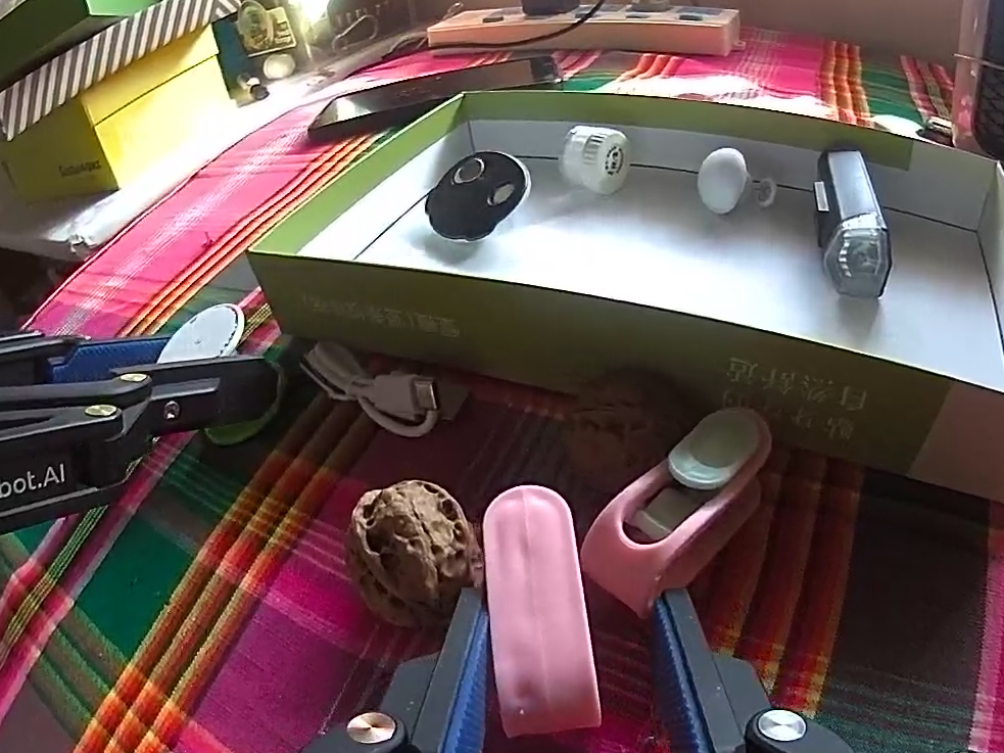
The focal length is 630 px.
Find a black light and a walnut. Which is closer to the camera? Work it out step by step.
Black light: pixel (854, 235), depth ≈ 17.2 cm
Walnut: pixel (414, 551), depth ≈ 11.9 cm
Compare the depths: 11.9 < 17.2
Closer: walnut
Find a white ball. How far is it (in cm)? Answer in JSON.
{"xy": [723, 177], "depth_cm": 21.4}
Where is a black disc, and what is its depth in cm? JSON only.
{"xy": [475, 199], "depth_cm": 21.9}
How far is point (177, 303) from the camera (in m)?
0.24
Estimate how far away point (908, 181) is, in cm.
21.0
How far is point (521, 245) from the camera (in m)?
0.23
